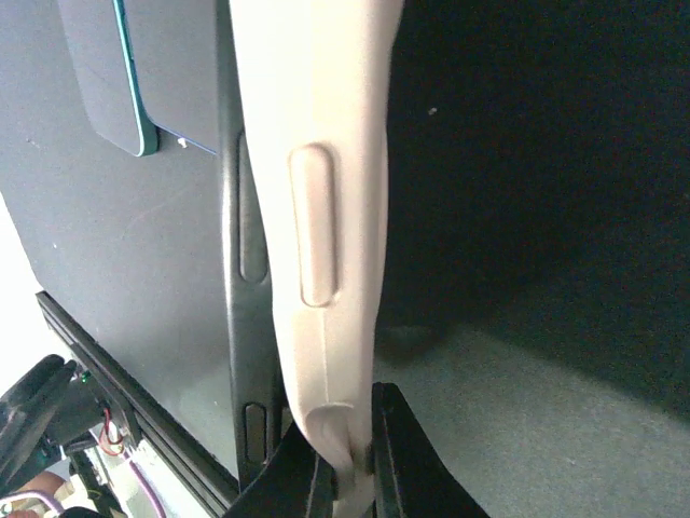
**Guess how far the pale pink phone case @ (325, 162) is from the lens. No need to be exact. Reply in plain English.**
The depth is 48 mm.

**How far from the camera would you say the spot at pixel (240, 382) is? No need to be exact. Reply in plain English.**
It's roughly 73 mm from the lens.

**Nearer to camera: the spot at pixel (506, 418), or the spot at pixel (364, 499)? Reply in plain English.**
The spot at pixel (364, 499) is nearer.

